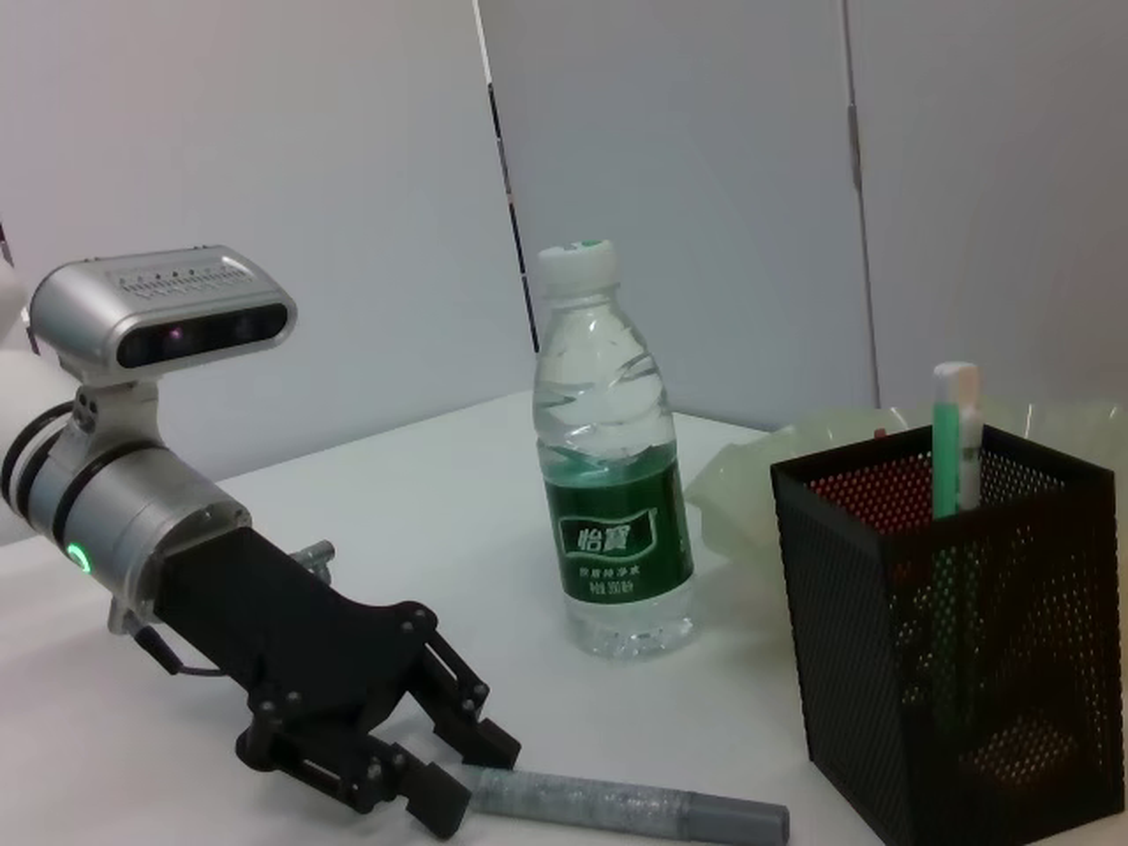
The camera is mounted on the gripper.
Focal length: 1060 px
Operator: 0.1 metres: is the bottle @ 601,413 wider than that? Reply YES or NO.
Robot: NO
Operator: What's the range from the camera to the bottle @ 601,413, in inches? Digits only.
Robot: 17.3
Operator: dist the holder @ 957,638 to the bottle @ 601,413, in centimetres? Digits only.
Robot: 18.1
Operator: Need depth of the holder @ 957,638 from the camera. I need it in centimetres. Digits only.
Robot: 30.1
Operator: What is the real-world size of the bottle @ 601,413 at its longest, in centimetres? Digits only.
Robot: 18.1
